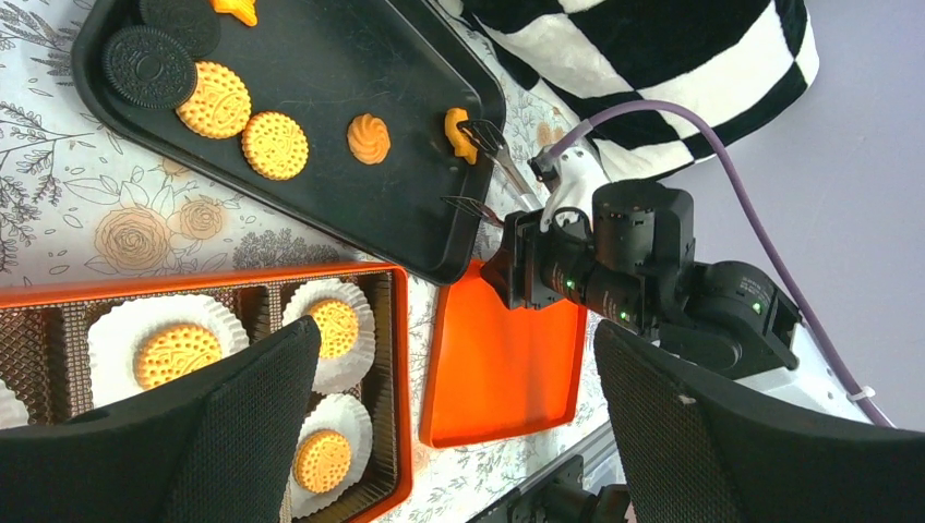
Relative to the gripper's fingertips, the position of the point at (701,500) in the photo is lower.
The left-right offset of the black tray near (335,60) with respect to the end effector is 105 millimeters left.
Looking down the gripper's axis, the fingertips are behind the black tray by 296 millimeters.
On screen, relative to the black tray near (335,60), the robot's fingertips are lower.
